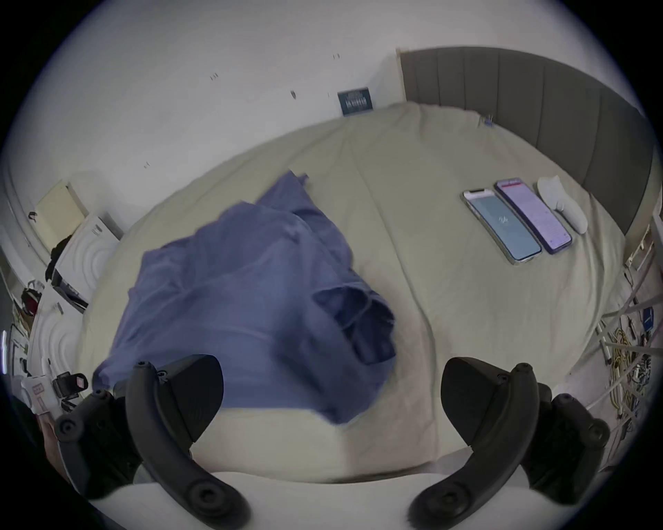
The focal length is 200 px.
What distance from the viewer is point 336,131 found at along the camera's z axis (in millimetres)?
561

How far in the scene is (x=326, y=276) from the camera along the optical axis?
21.3 centimetres

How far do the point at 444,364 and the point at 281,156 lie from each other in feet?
2.050

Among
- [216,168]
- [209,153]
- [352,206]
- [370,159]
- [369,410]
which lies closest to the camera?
[369,410]

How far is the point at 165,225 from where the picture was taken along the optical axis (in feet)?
1.698

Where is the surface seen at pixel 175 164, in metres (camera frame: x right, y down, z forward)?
(-0.929, -0.600, 0.818)

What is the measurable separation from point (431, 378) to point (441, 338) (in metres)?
0.040

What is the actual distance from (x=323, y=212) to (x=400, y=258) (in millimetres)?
148

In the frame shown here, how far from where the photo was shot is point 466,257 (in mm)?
200

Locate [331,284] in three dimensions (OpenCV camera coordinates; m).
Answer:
(0.000, 0.020, 0.205)

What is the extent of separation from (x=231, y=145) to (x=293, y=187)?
89.6 cm

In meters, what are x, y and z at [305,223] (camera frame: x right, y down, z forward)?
(-0.038, -0.059, 0.274)

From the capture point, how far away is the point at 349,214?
288 mm

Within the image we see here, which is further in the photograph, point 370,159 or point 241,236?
point 370,159

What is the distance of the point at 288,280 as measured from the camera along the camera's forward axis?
0.730ft

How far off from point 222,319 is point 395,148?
1.541ft

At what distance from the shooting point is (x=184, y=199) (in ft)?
2.023

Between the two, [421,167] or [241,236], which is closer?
[241,236]

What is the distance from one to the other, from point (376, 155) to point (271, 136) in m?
0.809

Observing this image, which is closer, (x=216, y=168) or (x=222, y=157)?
(x=216, y=168)

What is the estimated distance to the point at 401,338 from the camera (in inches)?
6.74

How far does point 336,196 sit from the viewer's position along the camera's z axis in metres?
0.323

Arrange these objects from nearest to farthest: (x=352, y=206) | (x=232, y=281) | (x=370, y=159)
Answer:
1. (x=232, y=281)
2. (x=352, y=206)
3. (x=370, y=159)
